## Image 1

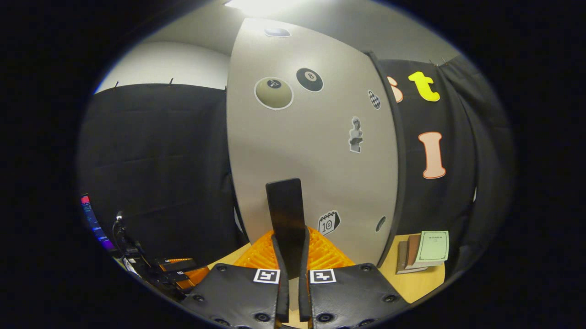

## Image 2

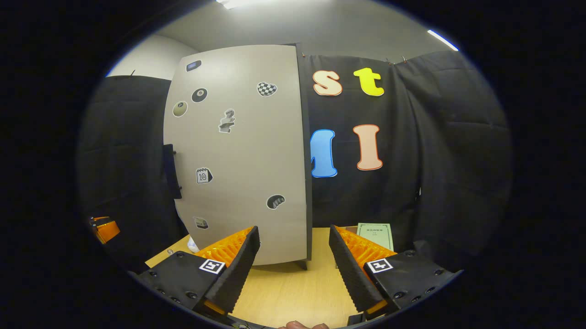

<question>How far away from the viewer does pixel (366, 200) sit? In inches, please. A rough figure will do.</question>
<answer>~30 in</answer>
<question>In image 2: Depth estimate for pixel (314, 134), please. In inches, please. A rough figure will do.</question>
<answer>~29 in</answer>
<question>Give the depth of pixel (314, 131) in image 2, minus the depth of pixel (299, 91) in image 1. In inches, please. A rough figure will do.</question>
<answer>23 in</answer>
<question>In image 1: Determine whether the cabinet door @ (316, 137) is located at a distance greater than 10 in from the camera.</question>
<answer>nope</answer>
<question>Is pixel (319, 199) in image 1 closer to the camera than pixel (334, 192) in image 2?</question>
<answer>yep</answer>
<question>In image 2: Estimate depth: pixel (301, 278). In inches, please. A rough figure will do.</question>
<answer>~15 in</answer>
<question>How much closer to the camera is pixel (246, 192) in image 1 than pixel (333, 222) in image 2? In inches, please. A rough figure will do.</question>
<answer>27 in</answer>
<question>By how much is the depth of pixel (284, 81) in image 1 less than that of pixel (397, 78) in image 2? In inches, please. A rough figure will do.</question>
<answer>20 in</answer>
